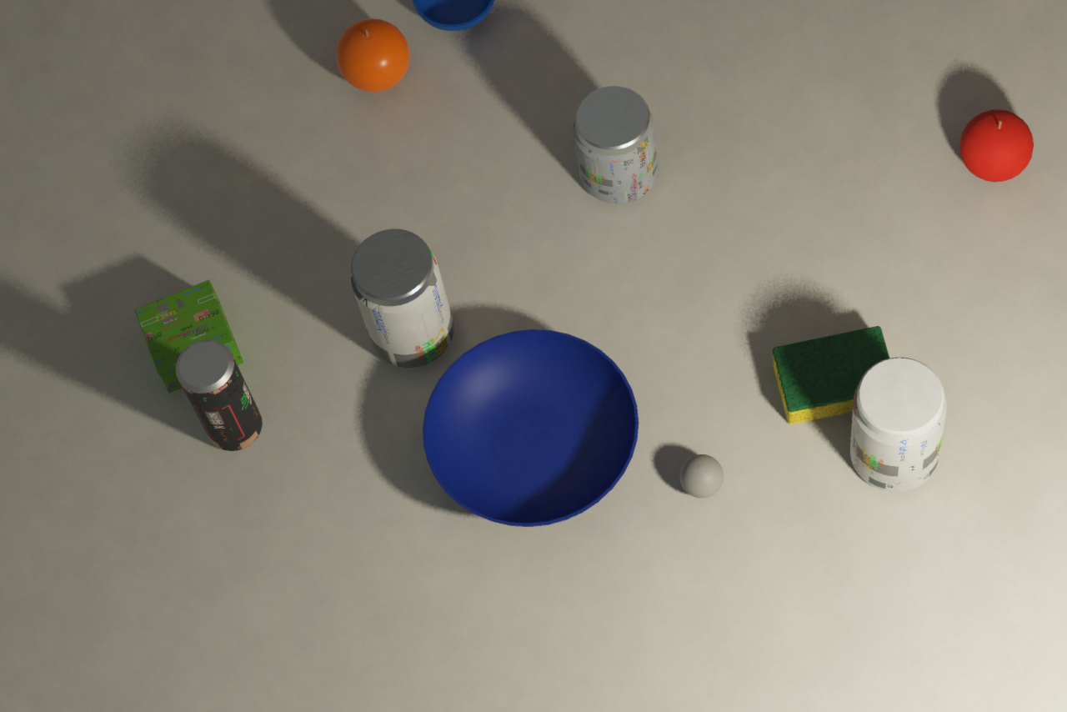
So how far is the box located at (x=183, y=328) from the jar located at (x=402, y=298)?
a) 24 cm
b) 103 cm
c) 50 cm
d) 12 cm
a
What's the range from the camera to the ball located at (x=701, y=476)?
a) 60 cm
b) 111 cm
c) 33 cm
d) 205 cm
d
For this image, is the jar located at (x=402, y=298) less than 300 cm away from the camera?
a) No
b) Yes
b
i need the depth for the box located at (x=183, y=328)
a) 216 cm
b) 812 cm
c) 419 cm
a
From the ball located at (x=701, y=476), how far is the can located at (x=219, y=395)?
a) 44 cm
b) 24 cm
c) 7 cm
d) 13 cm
a
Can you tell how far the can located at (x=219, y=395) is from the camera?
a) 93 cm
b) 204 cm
b
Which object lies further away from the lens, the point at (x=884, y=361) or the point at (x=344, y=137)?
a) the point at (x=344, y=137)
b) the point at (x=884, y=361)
a
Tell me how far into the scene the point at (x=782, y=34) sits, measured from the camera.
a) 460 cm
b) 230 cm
b
